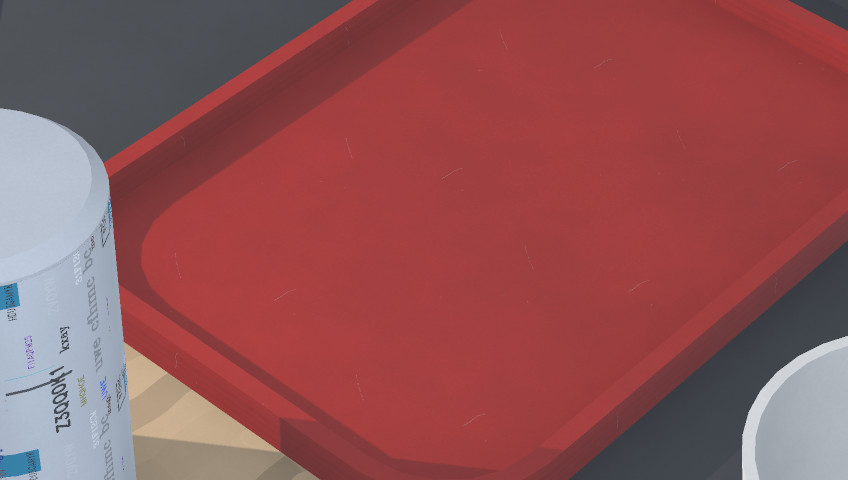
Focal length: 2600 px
lens-to-surface at (298, 422) distance: 730 millimeters
lens-to-surface at (534, 406) distance: 752 millimeters
lens-to-surface at (323, 146) distance: 835 millimeters
